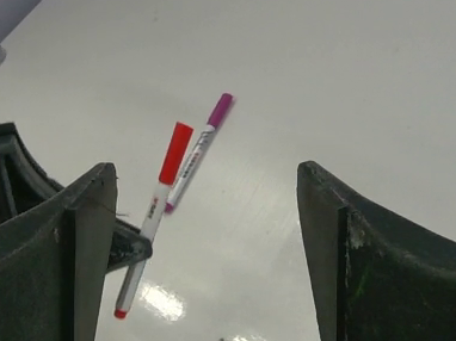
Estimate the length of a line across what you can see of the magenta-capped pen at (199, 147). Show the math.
True span ~ 13.9 cm
Endpoints: (166, 209), (229, 94)
Apparent span = sqrt((229 - 166)**2 + (209 - 94)**2) = 131 px
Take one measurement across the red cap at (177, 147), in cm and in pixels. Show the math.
True span ~ 4.1 cm
Endpoints: (165, 184), (185, 124)
Apparent span = sqrt((185 - 165)**2 + (184 - 124)**2) = 63 px
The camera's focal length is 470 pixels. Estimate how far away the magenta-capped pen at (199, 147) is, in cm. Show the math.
Depth = focal length * true span / apparent span = 470 * 13.9 / 131 = 49.9 cm
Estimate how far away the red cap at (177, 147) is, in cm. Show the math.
Depth = focal length * true span / apparent span = 470 * 4.1 / 63 = 30.6 cm
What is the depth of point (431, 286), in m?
0.059
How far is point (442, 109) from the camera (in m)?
0.427
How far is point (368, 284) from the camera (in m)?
0.083
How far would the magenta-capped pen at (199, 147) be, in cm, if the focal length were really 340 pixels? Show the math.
Depth = focal length * true span / apparent span = 340 * 13.9 / 131 = 36.1 cm
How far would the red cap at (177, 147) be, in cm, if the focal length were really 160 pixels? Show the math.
Depth = focal length * true span / apparent span = 160 * 4.1 / 63 = 10.4 cm
